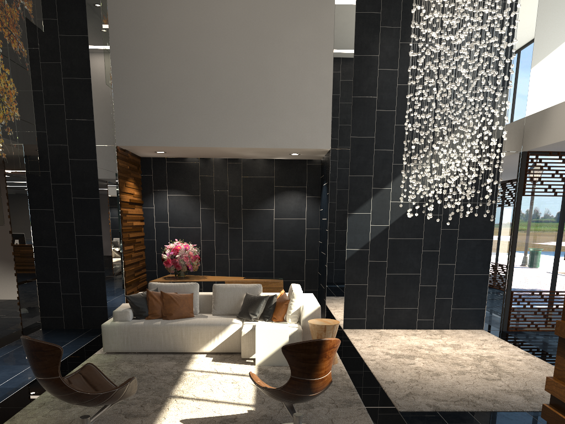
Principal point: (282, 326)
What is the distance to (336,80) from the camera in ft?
22.9

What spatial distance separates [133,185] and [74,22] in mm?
2324

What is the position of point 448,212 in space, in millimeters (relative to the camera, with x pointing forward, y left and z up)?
(7440, -2593, 1783)

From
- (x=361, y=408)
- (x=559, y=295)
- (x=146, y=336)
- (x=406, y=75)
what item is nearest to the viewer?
(x=361, y=408)

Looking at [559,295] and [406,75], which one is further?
[559,295]

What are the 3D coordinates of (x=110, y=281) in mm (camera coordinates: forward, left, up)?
(7523, 2718, 712)

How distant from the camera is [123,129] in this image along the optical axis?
277 inches

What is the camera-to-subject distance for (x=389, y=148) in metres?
7.21

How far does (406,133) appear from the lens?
6137mm

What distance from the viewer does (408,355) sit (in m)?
6.30

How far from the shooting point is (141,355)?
20.3 ft

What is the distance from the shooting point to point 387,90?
23.1 ft

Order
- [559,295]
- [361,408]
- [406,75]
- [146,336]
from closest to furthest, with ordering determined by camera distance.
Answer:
1. [361,408]
2. [146,336]
3. [406,75]
4. [559,295]

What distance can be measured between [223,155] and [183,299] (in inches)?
117

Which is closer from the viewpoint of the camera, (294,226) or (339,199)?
(339,199)

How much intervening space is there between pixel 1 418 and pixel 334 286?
499cm

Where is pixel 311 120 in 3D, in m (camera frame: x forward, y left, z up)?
(7.09, -0.43, 3.07)

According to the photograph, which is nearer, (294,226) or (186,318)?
(186,318)

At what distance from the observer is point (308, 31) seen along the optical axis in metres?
6.83

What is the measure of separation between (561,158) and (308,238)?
13.6ft

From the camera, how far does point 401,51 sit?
22.7ft

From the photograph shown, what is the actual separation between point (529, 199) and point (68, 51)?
721 centimetres

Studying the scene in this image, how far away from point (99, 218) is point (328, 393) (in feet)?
15.4
